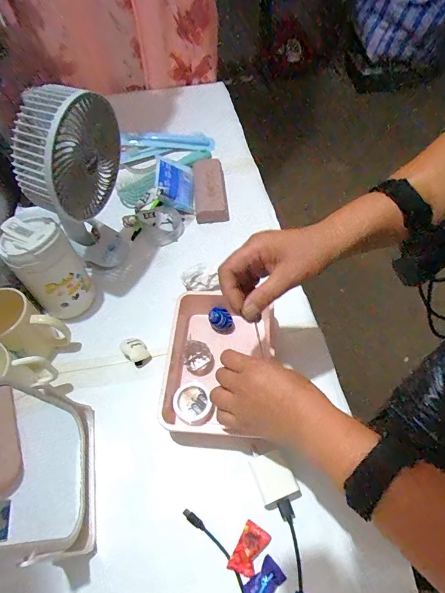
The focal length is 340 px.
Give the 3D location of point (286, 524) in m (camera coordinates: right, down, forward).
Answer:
(0.072, 0.258, 0.381)

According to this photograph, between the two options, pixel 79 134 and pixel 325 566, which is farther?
pixel 79 134

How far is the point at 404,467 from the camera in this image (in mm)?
275

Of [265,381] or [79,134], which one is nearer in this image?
[265,381]

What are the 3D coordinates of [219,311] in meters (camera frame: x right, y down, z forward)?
(-0.005, 0.023, 0.509)

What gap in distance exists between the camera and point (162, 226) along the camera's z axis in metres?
0.635

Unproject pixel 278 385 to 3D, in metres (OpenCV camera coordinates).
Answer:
(0.055, 0.088, 0.335)

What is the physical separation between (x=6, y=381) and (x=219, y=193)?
503mm

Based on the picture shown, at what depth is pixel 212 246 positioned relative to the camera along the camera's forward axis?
66.8 cm

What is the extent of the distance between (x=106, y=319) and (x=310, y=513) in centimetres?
40.3

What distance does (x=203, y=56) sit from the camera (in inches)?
37.54

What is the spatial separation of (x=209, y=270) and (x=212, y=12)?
0.843 meters

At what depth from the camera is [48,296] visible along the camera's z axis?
49.8cm

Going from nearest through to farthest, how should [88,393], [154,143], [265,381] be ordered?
[265,381], [88,393], [154,143]

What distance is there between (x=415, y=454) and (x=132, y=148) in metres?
0.817

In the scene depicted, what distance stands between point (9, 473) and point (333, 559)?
405 millimetres

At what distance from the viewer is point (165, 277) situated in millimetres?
609

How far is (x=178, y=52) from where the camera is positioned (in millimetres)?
911

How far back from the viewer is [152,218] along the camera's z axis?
63.5 centimetres

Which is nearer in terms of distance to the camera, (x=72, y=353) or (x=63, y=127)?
(x=63, y=127)

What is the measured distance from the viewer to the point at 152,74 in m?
1.055

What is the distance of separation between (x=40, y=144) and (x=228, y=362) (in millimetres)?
341

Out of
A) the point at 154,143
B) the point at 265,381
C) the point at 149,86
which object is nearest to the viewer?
the point at 265,381
